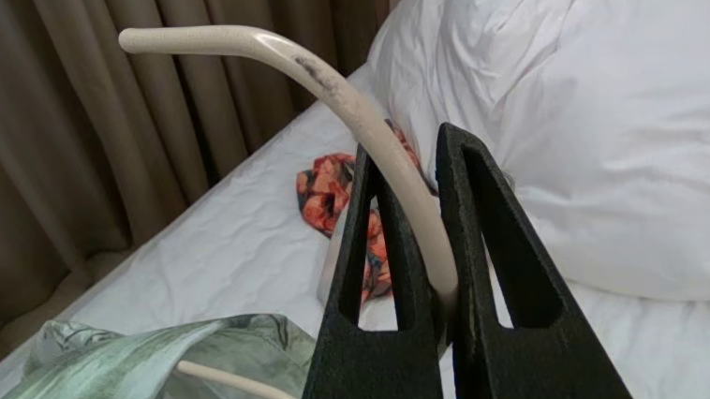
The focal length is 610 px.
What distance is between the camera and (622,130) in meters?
0.887

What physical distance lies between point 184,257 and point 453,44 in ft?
2.077

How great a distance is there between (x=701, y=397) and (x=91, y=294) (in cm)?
102.0

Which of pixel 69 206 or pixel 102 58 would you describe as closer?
pixel 102 58

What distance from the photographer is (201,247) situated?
3.799 ft

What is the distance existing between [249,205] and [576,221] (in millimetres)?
630

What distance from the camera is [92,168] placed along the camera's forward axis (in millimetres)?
1877

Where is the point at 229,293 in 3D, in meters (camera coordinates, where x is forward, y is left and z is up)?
(1.078, 0.221, -0.164)

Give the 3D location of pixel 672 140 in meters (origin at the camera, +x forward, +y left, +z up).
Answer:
(0.873, -0.472, 0.087)

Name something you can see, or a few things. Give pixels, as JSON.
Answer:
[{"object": "hanger", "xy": [337, 94]}]

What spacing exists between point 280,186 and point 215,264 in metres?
0.221

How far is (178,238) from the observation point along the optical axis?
118.0 centimetres

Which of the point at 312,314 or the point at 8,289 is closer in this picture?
the point at 312,314

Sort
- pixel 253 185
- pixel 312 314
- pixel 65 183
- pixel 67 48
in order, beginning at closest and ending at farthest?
1. pixel 312 314
2. pixel 253 185
3. pixel 67 48
4. pixel 65 183

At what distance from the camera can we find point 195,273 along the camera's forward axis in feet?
3.659

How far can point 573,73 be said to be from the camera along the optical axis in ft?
3.035

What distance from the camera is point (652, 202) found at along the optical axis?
87.5 cm

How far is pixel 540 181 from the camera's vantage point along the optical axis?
0.971 m
